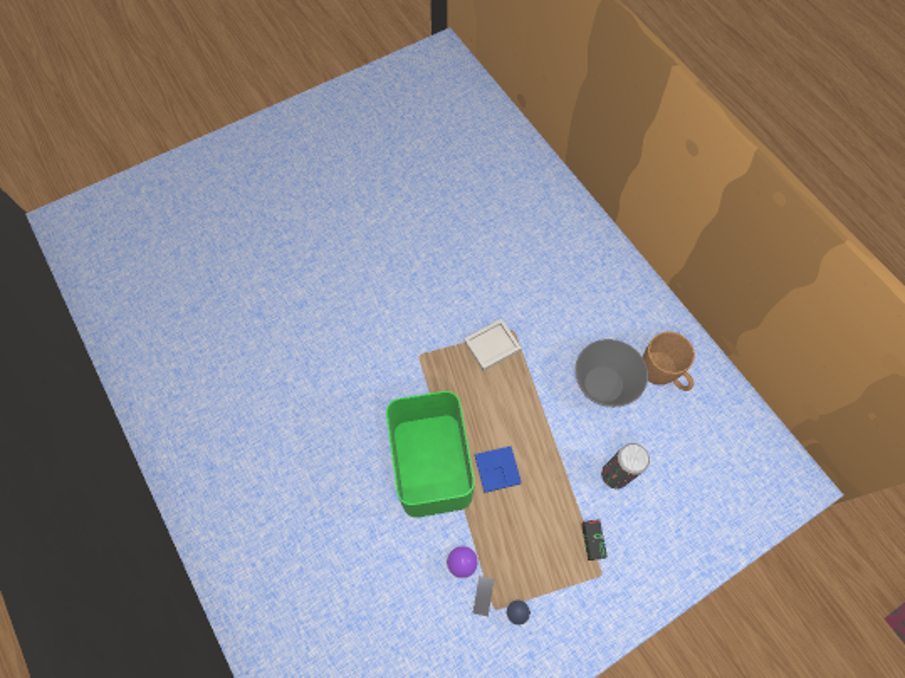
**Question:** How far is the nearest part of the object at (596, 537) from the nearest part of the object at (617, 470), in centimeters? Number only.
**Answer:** 6.8

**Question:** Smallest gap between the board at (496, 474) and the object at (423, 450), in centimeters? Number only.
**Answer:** 1.7

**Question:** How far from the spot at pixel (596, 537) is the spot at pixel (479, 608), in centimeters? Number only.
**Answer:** 23.8

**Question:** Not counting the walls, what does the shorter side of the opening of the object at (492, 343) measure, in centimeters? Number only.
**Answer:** 6.1

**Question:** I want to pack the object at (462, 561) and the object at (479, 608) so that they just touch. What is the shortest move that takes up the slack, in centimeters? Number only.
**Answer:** 1.5

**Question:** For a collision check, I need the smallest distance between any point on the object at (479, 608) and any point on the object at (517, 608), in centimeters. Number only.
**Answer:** 3.0

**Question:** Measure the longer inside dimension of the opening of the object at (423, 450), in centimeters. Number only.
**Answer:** 17.9

